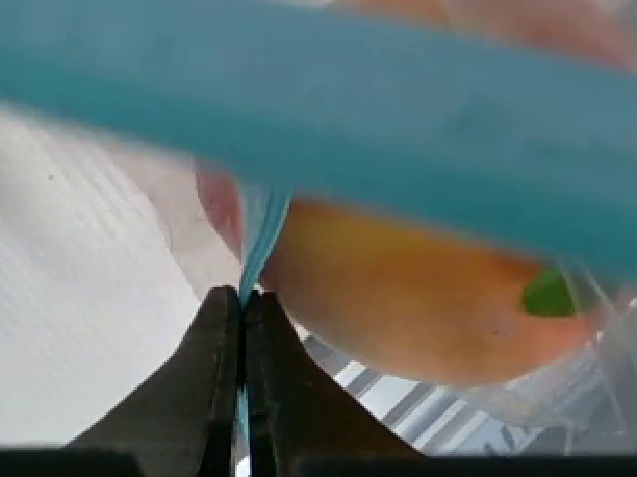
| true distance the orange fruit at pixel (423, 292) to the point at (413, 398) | 0.240 m. |
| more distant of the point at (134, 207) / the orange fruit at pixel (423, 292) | The point at (134, 207). |
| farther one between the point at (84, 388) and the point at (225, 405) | The point at (84, 388). |
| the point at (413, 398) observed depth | 0.370 m. |
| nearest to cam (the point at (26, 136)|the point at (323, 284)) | The point at (323, 284). |
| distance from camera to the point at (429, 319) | 0.142 m. |
